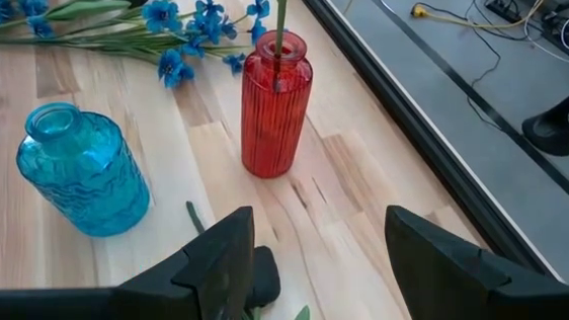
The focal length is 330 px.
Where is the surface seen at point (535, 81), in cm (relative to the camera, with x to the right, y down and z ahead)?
(158.2, -49.6, 202.3)

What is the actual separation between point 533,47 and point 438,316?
9.588 ft

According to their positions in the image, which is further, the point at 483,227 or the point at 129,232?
the point at 483,227

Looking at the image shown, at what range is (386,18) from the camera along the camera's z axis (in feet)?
7.431

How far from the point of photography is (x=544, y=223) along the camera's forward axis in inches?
54.06

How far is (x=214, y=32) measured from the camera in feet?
1.318

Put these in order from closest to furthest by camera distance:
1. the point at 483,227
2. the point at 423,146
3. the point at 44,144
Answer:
the point at 44,144 < the point at 483,227 < the point at 423,146

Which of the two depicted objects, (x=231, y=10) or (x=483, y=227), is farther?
(x=231, y=10)

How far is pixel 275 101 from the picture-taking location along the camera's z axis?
0.246 metres

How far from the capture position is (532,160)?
158.9 cm

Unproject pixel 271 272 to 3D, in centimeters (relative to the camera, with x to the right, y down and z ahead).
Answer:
(-0.9, 8.3, 24.0)

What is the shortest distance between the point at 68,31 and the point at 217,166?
273 mm

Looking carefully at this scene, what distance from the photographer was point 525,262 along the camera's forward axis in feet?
0.927

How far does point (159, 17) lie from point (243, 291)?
0.350 meters

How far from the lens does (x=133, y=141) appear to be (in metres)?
0.325

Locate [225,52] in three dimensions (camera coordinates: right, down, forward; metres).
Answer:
(-0.075, -0.137, 0.417)

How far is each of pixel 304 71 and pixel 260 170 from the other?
0.106 meters

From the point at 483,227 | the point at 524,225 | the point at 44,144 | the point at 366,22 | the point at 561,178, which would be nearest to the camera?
the point at 44,144

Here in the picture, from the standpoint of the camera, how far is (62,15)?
40.5 centimetres

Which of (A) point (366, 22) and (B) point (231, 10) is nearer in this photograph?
(B) point (231, 10)

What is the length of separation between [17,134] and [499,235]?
1.527 feet

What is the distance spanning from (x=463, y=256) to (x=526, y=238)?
0.981 feet

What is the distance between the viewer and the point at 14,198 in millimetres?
278
